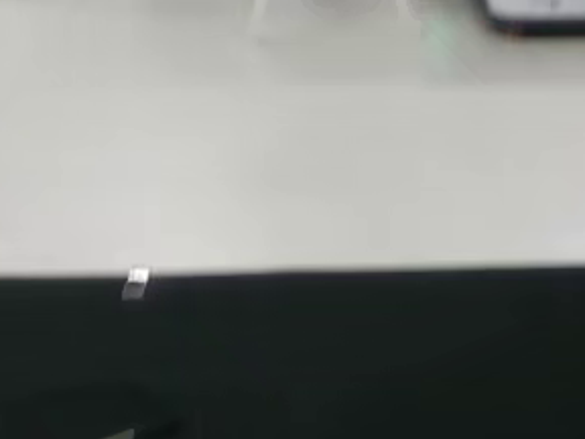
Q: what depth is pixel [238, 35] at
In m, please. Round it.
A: 4.1 m
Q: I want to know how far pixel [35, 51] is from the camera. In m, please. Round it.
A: 4.0 m
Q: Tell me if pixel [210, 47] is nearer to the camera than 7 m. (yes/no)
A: yes
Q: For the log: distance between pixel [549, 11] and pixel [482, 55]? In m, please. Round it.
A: 0.3 m
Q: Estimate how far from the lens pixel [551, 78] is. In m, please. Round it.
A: 3.7 m
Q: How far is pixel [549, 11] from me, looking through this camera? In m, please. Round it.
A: 3.9 m
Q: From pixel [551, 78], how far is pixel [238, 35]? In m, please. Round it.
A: 1.1 m
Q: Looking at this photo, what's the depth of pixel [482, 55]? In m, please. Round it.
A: 3.9 m
